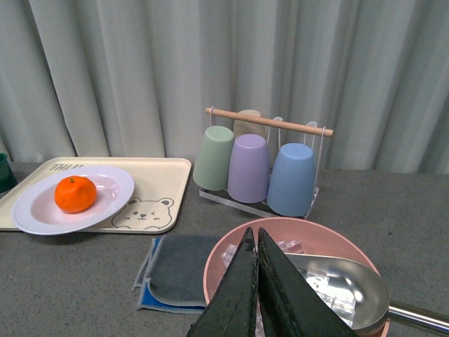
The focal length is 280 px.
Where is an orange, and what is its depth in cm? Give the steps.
Position in the image: (75, 193)
Opposite edges: (75, 175), (75, 213)
Size in pixels = 213 - 175 = 38 px
Physical size ≈ 7.5 cm
Distance from the camera = focal length × physical size / size in pixels = 280 × 7.5 / 38 = 55.3 cm
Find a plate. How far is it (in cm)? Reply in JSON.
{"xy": [28, 213], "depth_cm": 51.5}
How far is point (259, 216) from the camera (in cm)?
55.5
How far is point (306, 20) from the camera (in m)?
0.581
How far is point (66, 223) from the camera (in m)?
0.520
